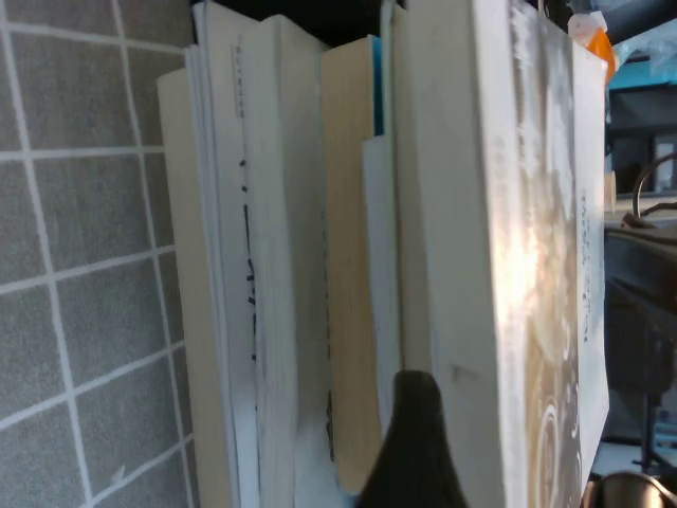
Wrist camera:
What's the camera depth reading for the point at <234, 16>, in millimeters?
=> 230 millimeters
Distance of the point at <199, 372> from the lens, in millimeters?
=> 270 millimeters
Let me know the depth of the point at <142, 464>. In millimeters, please.
=> 252 millimeters
Give me the depth of the point at <335, 175>. In millimeters, please.
=> 255 millimeters
the depth at the point at <209, 286>, in millimeters?
=> 234 millimeters
Estimate depth: the point at <98, 175>. In millimeters, please.
=> 237 millimeters
What's the camera's distance to the point at <120, 33>, in millimeters?
=> 249 millimeters
